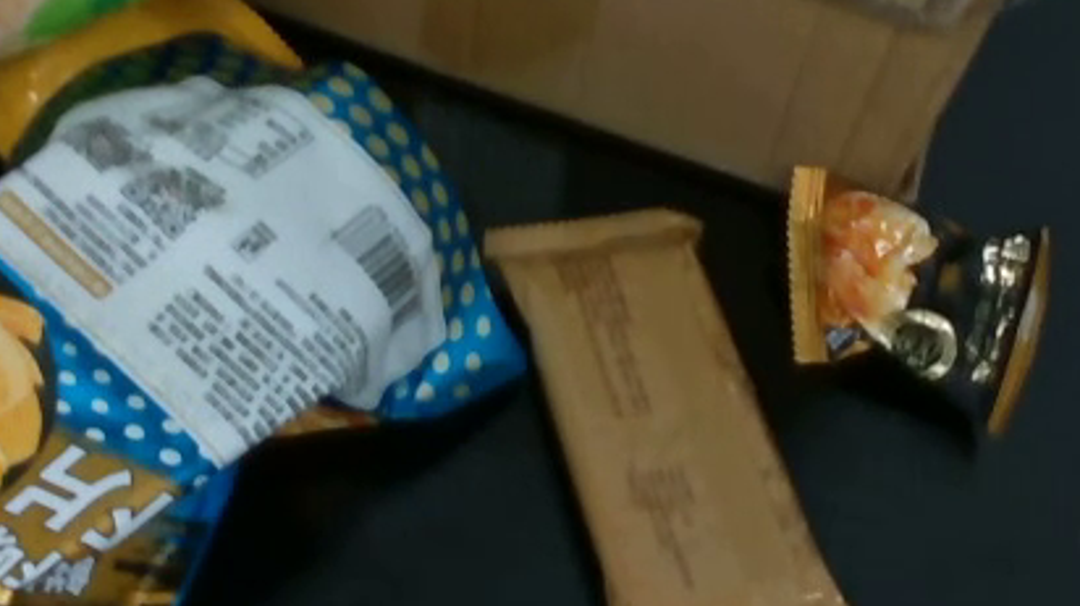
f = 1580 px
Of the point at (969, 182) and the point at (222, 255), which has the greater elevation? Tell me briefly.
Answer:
It's the point at (222, 255).
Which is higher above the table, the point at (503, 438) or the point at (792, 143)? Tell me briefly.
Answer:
It's the point at (792, 143).
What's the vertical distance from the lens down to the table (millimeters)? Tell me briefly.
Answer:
It's 370mm up.
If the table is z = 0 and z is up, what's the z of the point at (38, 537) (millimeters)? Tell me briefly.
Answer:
Its height is 45mm.
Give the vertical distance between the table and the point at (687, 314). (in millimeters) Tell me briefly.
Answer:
Its height is 15mm.
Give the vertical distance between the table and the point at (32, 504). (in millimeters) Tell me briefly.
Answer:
It's 48mm up.
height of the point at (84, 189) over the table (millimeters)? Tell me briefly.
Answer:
It's 60mm up.
